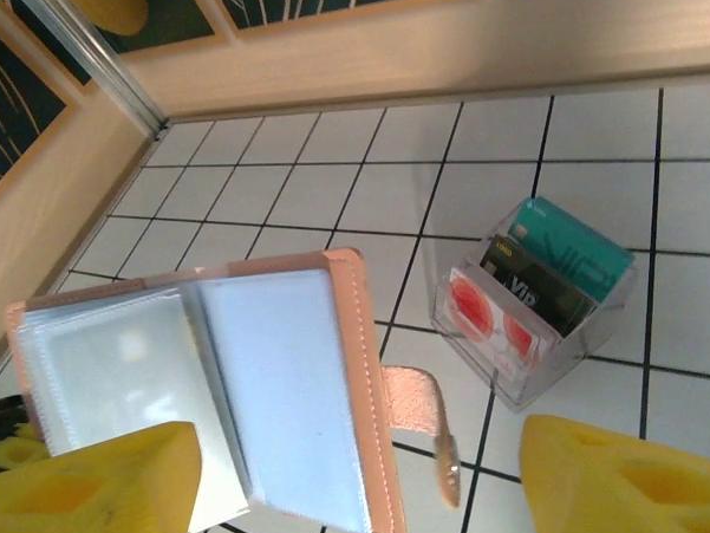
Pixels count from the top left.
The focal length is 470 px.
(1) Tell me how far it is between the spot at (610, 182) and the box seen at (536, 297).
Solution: roughly 16.6 cm
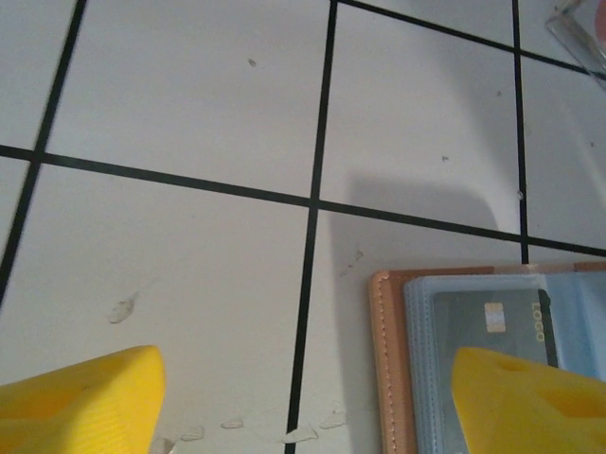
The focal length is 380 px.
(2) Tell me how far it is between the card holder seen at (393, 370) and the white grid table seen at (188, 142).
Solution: roughly 11.5 cm
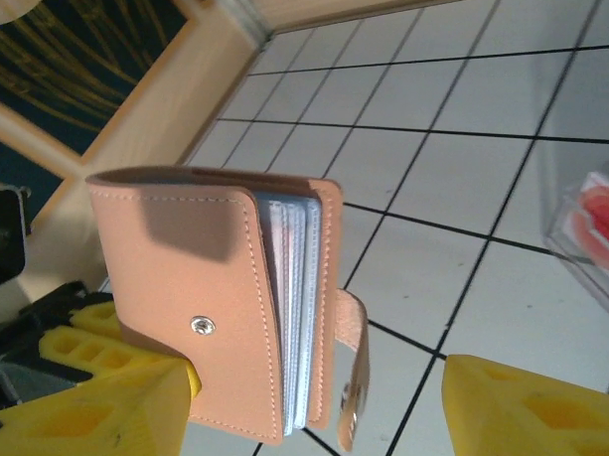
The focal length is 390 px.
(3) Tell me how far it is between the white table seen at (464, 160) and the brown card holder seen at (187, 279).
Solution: roughly 30.6 cm
